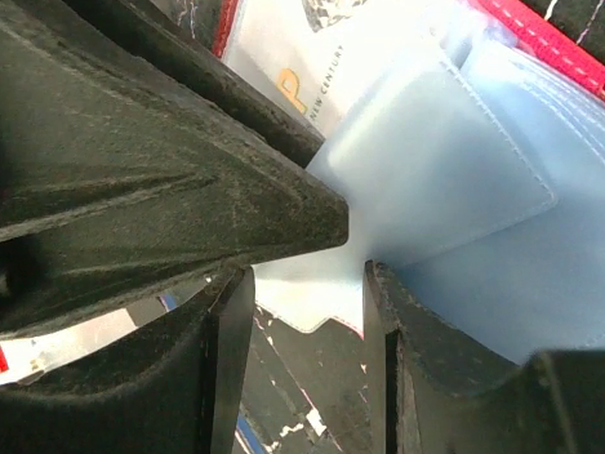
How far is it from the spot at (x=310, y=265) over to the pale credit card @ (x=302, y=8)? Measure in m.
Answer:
0.068 m
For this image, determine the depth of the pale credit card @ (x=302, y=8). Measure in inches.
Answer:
5.6 in
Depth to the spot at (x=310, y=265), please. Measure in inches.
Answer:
6.1 in
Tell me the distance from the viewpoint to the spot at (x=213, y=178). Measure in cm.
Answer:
11.5 cm
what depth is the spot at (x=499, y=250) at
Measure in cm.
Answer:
11.4 cm
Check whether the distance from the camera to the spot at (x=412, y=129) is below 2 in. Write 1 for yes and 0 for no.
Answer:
0
